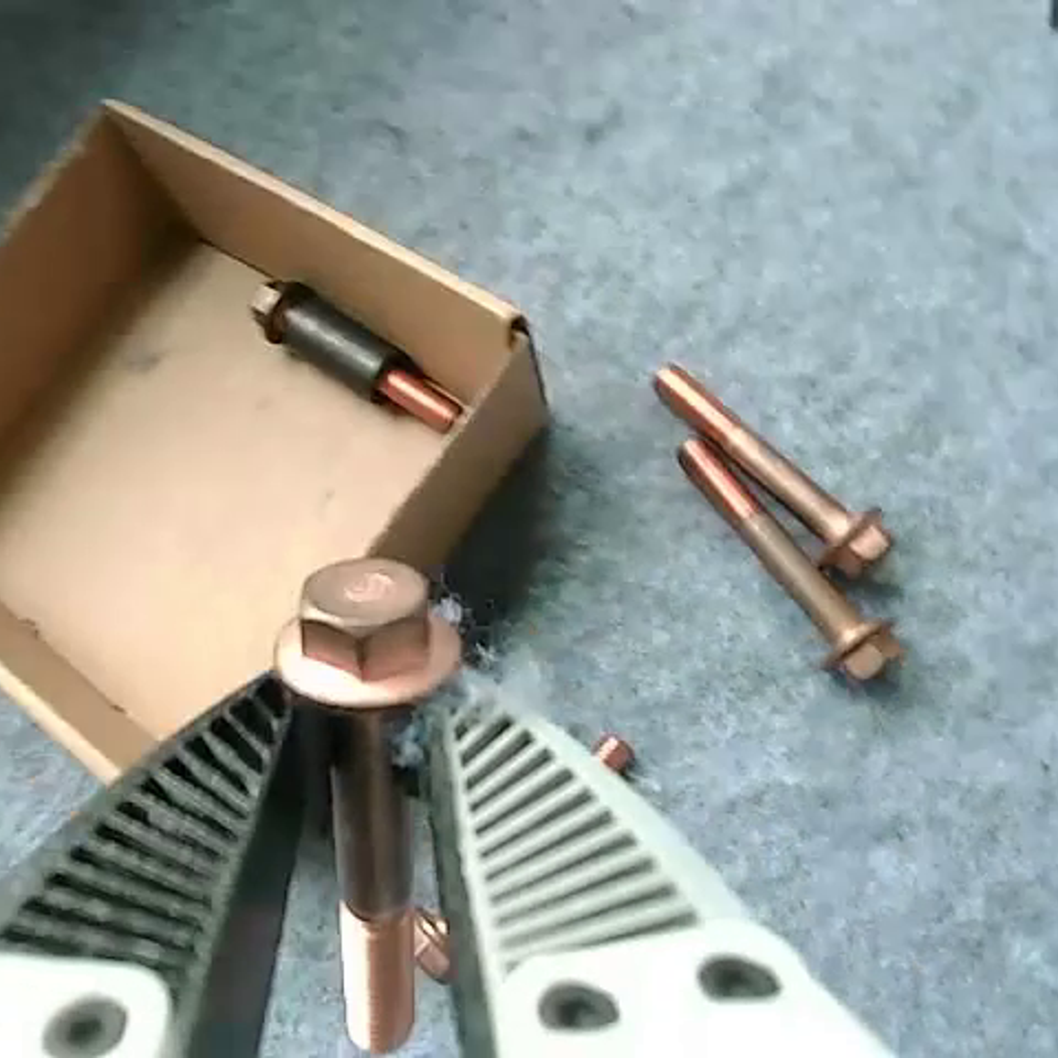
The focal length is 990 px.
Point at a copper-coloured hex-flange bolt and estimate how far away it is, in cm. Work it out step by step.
Pixel: (856, 538)
Edges: (668, 407), (877, 558)
Size in the image = sqrt((877 - 668)^2 + (558 - 407)^2) = 258 px
Actual size: about 6.7 cm
Distance = focal length * actual size / size in the image = 990 * 6.7 / 258 = 25.7 cm
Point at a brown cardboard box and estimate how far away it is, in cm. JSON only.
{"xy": [102, 483], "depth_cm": 31.8}
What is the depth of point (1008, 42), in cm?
28.6
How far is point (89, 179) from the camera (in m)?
0.305
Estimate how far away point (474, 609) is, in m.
0.277
